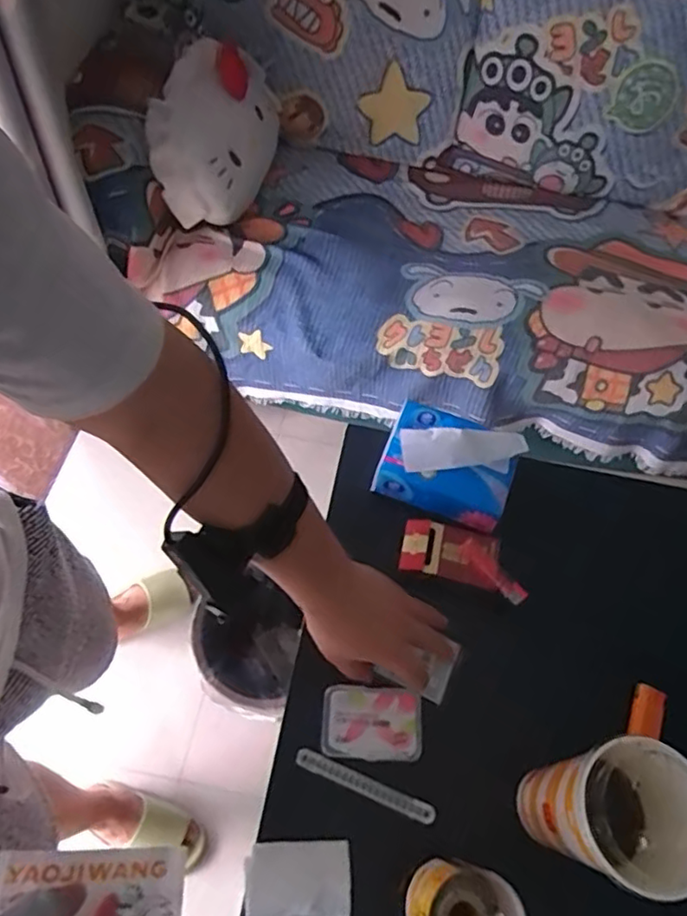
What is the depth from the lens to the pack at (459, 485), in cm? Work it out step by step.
Opposite edges: (387, 442), (510, 489)
Real size parallel to the image plane ~ 13.9 cm
Size in pixels = sqrt((510 - 387)**2 + (489 - 442)**2) = 132 px
Focal length ~ 600 px
Distance from the camera = focal length * real size / size in pixels = 600 * 13.9 / 132 = 63.2 cm
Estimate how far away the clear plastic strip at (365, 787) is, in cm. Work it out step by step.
Opposite edges: (296, 754), (435, 819)
Real size parallel to the image plane ~ 13.3 cm
Size in pixels = sqrt((435 - 296)**2 + (819 - 754)**2) = 153 px
Distance from the camera = focal length * real size / size in pixels = 600 * 13.3 / 153 = 52.2 cm
